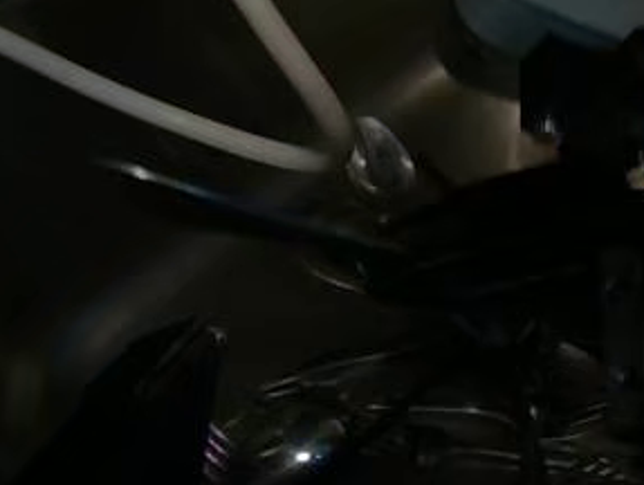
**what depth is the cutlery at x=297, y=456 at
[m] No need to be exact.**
0.46 metres

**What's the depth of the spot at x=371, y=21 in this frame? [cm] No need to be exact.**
57 centimetres

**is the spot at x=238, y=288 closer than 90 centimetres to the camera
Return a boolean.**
true

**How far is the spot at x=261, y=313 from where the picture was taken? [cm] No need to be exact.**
52 centimetres

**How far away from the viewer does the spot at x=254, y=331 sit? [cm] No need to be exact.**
51 centimetres

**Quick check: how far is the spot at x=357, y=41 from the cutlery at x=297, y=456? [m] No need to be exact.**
0.26 metres

